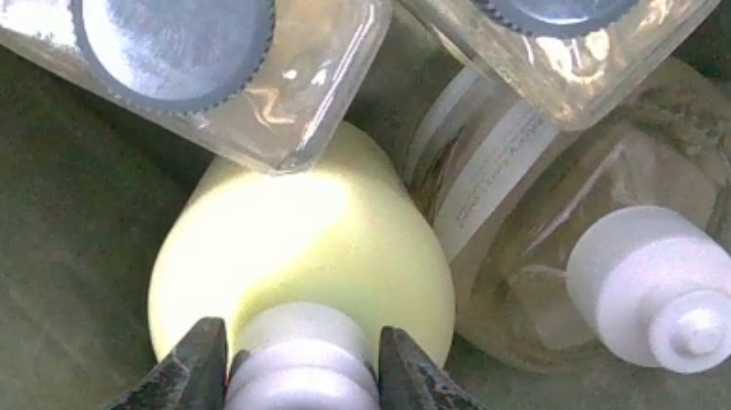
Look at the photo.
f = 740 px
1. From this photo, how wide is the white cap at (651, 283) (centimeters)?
Approx. 3.7cm
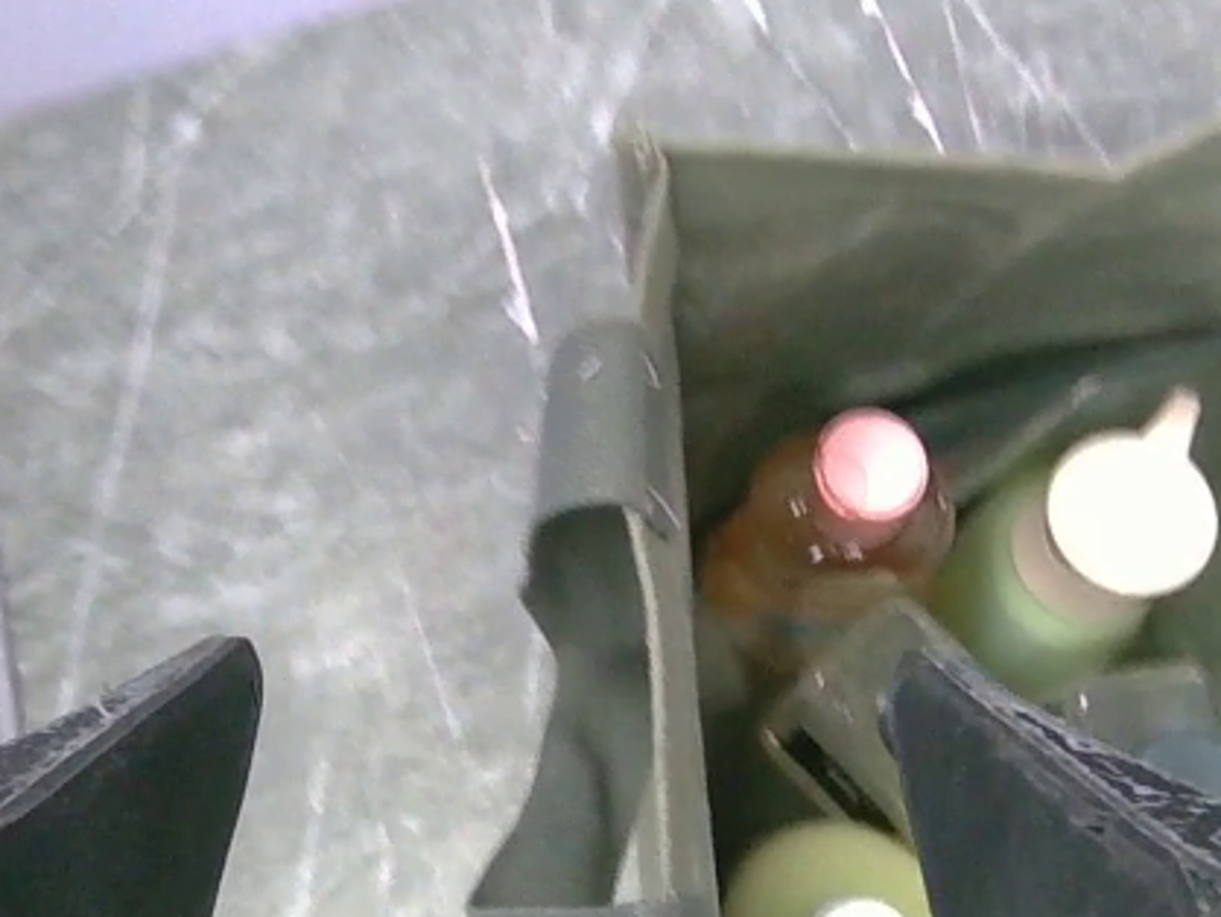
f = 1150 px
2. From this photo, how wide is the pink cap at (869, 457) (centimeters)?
Approx. 3.2cm
